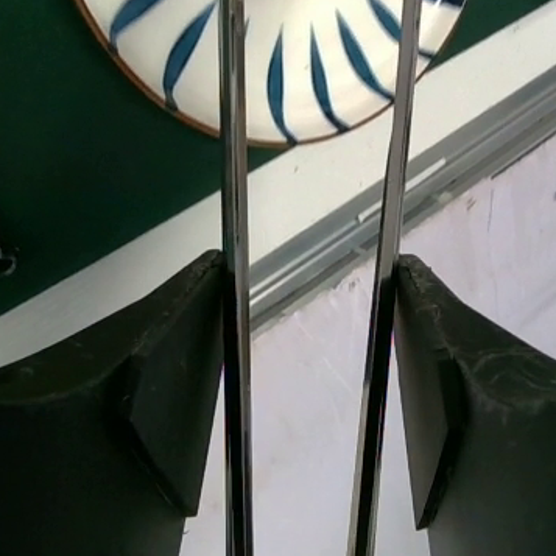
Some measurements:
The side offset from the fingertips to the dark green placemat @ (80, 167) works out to 9.3 centimeters left.
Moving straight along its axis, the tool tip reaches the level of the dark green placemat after 7.7 centimeters.
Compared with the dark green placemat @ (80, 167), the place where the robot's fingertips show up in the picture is lower.
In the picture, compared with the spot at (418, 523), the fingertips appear higher.
